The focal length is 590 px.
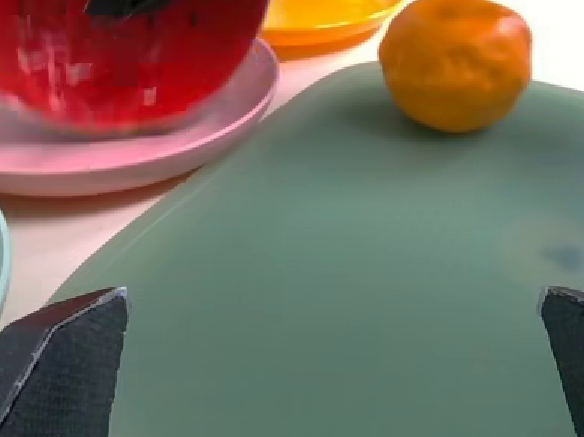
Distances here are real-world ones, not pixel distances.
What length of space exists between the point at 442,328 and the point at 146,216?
0.422 ft

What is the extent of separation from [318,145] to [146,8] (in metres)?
0.102

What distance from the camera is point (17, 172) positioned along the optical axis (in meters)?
0.235

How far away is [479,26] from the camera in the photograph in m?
0.274

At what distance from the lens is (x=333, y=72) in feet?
1.232

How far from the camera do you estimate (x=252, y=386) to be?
0.179 meters

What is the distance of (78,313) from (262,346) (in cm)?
11.8

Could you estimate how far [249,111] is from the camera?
0.937 feet

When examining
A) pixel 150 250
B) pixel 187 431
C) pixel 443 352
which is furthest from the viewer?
pixel 150 250

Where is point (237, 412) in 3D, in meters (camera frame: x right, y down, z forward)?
(-0.016, 0.057, 0.170)

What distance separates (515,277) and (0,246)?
0.187 metres

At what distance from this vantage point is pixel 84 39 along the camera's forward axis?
274 millimetres

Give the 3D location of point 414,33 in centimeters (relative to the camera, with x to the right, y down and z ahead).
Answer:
(5.7, -8.6, 28.4)

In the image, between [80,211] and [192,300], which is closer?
[192,300]

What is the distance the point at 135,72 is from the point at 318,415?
7.51 inches

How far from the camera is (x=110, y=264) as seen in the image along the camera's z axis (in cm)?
22.4

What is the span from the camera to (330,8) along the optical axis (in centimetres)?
47.3

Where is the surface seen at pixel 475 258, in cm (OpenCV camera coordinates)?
(7.1, 1.6, 23.2)

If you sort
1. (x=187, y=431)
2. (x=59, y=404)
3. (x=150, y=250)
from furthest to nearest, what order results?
(x=150, y=250)
(x=187, y=431)
(x=59, y=404)

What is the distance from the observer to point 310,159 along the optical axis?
0.948ft

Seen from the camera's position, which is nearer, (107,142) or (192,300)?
(192,300)

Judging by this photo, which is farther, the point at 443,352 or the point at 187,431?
the point at 443,352

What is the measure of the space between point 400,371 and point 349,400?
2.0 centimetres
